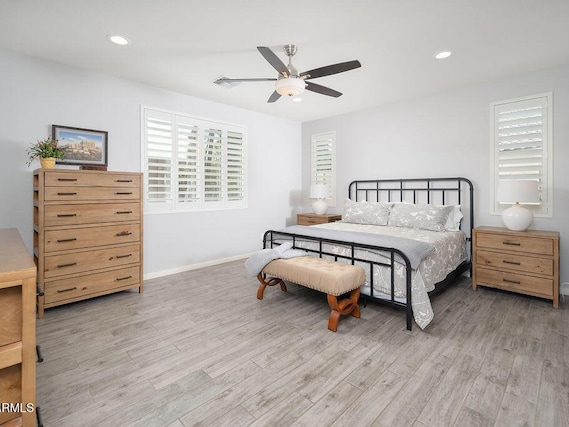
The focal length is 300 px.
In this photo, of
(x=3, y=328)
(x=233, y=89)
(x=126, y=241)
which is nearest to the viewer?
(x=3, y=328)

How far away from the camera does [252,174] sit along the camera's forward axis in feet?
17.3

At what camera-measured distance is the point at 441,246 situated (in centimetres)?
319

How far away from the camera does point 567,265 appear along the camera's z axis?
11.2ft

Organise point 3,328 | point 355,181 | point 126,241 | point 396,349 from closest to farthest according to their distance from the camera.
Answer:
point 3,328, point 396,349, point 126,241, point 355,181

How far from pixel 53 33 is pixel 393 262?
365 cm

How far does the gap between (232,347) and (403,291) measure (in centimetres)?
153

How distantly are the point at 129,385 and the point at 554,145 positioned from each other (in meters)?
4.71

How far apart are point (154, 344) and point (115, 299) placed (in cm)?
128

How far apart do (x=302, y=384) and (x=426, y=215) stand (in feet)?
9.31

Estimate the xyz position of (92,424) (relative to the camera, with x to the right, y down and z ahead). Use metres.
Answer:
(-1.00, 1.09, 1.52)

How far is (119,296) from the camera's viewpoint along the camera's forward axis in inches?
132

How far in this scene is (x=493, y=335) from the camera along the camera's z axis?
2.45 meters

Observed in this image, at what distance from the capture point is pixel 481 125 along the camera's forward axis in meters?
3.90

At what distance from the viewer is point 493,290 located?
351 centimetres

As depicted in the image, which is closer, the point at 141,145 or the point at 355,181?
the point at 141,145

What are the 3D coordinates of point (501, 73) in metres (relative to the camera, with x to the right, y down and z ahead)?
(2.59, -1.67, 3.58)

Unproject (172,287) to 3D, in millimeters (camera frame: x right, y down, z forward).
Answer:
(-1397, 920, 3666)

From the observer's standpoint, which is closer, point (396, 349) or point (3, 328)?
point (3, 328)

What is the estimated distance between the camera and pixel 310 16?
241 cm

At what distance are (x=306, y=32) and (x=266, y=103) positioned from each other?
215cm

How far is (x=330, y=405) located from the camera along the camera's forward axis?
1667 mm

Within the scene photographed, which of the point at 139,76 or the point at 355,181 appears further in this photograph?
the point at 355,181
